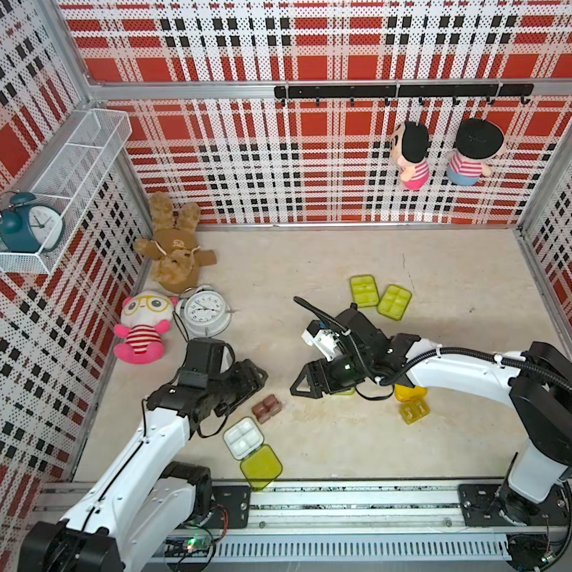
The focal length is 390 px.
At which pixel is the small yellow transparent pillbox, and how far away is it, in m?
(411, 412), 0.851 m
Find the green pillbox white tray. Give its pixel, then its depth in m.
(393, 304), 1.033 m
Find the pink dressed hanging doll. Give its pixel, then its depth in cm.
(410, 144), 99.0 cm
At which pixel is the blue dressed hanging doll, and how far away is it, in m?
(477, 140), 0.939 m
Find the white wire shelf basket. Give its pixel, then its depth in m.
(65, 186), 0.789 m
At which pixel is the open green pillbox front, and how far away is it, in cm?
(260, 468), 80.4 cm
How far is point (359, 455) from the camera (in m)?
0.822
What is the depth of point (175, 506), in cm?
59.3
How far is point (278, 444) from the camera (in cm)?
83.0
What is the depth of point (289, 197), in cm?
122.1
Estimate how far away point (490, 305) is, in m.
1.053
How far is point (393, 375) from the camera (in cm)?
63.1
